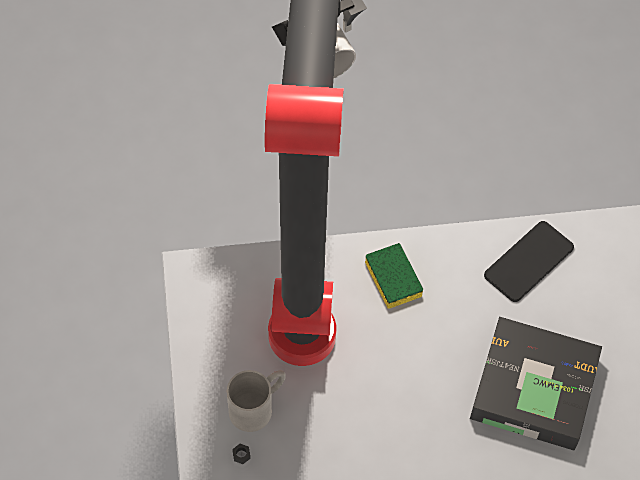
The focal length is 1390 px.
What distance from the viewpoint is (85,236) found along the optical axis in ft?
10.463

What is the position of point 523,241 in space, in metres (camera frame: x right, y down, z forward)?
(0.344, 0.003, 2.340)

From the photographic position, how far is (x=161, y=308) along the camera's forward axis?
309.8 cm

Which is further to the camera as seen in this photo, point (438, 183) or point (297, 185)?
point (438, 183)

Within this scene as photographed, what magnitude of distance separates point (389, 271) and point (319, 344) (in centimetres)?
18.1

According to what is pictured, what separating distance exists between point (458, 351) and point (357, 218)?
1.020 m

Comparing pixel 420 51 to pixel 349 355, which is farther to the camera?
pixel 420 51

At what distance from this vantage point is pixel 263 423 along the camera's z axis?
7.074ft

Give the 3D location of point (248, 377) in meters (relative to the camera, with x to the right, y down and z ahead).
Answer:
(-0.111, 0.213, 2.145)

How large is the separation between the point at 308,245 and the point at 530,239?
0.565 m

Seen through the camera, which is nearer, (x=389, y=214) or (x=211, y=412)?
(x=211, y=412)

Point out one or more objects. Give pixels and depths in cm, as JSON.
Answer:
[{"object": "sponge", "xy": [393, 275], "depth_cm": 228.2}, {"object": "phone", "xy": [528, 261], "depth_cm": 232.0}]

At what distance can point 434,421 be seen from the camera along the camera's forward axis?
2180 millimetres

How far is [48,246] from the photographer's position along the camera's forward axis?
3174 mm

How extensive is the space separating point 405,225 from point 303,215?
1.397 metres

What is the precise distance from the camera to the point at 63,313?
3087mm

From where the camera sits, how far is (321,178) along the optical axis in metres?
1.773

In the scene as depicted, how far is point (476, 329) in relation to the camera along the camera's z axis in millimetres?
2263
